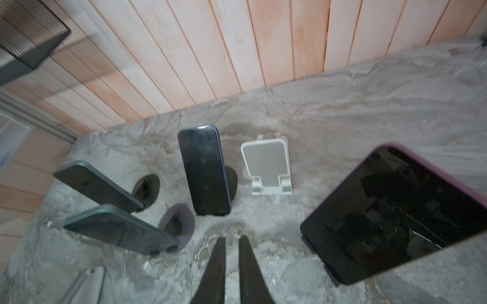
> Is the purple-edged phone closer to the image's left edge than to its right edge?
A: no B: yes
A
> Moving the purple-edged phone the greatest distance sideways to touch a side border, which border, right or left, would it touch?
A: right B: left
B
